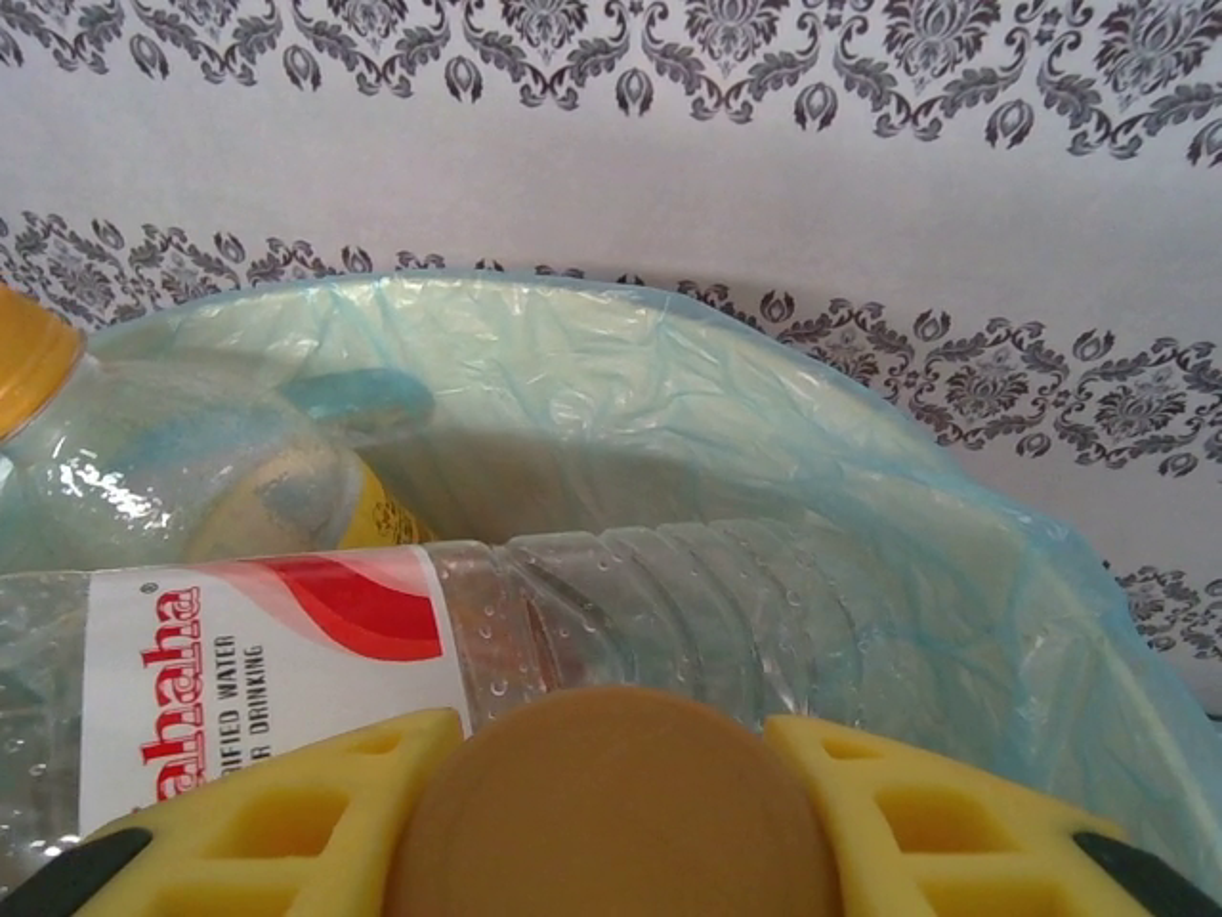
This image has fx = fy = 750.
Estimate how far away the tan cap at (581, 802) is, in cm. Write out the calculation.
Real span ≈ 3.6 cm
Endpoints: (419, 802), (808, 802)
Span in pixels = 808 − 419 = 389 px
Distance = focal length × real span ÷ span in pixels = 750 × 3.6 ÷ 389 = 6.9 cm
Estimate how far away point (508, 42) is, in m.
0.244
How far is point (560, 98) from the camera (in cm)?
25.4
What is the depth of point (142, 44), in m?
0.267
